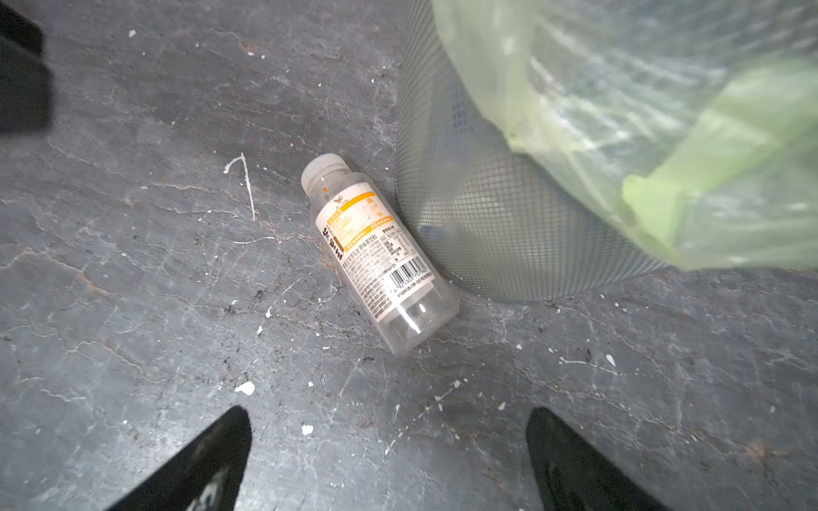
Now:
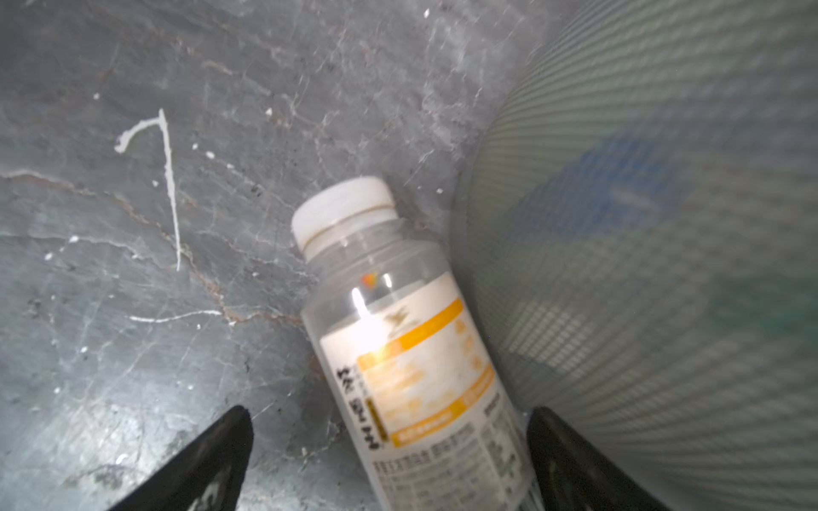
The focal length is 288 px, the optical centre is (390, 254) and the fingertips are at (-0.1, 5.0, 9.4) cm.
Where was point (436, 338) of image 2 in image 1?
[356, 205]
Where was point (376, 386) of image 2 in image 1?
[335, 229]
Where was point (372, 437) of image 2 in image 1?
[339, 253]
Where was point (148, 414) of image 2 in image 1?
[244, 283]
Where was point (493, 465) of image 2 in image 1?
[387, 250]
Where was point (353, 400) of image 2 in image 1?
[330, 241]
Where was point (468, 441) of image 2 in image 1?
[374, 241]
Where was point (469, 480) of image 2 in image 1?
[376, 256]
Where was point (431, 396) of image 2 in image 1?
[356, 227]
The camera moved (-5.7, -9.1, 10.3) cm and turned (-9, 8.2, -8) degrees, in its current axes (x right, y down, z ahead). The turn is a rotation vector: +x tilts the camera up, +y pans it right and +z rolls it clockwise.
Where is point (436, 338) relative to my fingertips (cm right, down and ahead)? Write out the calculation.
In image 1: (356, 205)
Lens distortion: small
Without the rotation = (356, 205) rotated by (9, -8.2, 8) degrees = (322, 147)
Disparity in y = 147 - 338 = -191 px
Pixels from centre = 147 - 254 = -107 px
Depth = (focal length × move down - pixels from centre × move ahead) / disparity = (288 × (-9.1) - (-107) × 10.3) / (-191) = (-2620.8 - (-1102.1)) / (-191) = -1518.7 / (-191) = 8.0 cm
Right of the camera = (x - centre x) × depth / focal length = (436 - 390) × 8.0 / 288 = 1.3 cm
Down from the camera = (y - centre y) × depth / focal length = (338 - 254) × 8.0 / 288 = 2.3 cm
Offset = (right, down, depth) - fingertips = (1.3, 2.3, 8.0) - (-0.1, 5.0, 9.4) = (1.4, -2.7, -1.4) cm
Between the fingers? no
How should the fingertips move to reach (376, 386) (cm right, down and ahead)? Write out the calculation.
In image 1: (335, 229)
Lens distortion: small
Without the rotation = (335, 229) rotated by (9, -8.2, 8) degrees = (296, 170)
Disparity in y = 170 - 386 = -216 px
Pixels from centre = 170 - 254 = -84 px
Depth = (focal length × move down - pixels from centre × move ahead) / disparity = (288 × (-9.1) - (-84) × 10.3) / (-216) = (-2620.8 - (-865.2)) / (-216) = -1755.6 / (-216) = 8.1 cm
Right of the camera ≈ -0.4 cm
Down from the camera ≈ 3.5 cm
Offset = (right, down, depth) - fingertips = (-0.4, 3.5, 8.1) - (-0.1, 5.0, 9.4) = (-0.3, -1.5, -1.3) cm
Between the fingers? no
